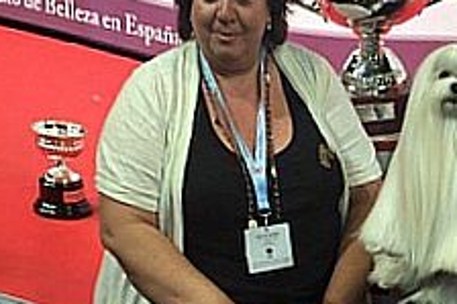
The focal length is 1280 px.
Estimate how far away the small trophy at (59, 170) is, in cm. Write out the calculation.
Endpoints: (60, 120), (62, 220)
Real size: about 20.4 cm
Size in pixels = sqrt((62 - 60)^2 + (220 - 120)^2) = 100 px
Distance from the camera = focal length * real size / size in pixels = 1280 * 20.4 / 100 = 261.1 cm
